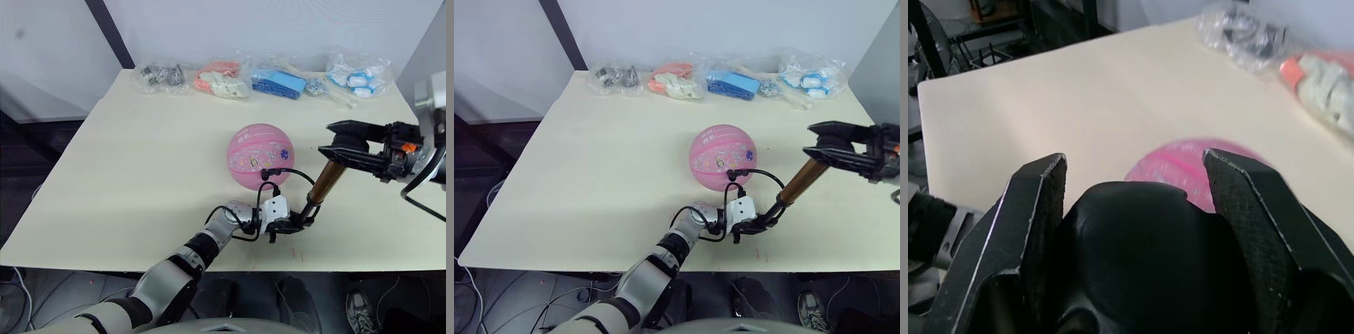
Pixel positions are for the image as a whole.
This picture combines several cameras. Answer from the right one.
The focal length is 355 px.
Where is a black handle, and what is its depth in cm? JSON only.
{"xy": [1145, 265], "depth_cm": 6.5}
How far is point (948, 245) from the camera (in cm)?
31.9
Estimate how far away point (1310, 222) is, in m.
0.061
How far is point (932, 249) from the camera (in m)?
0.316
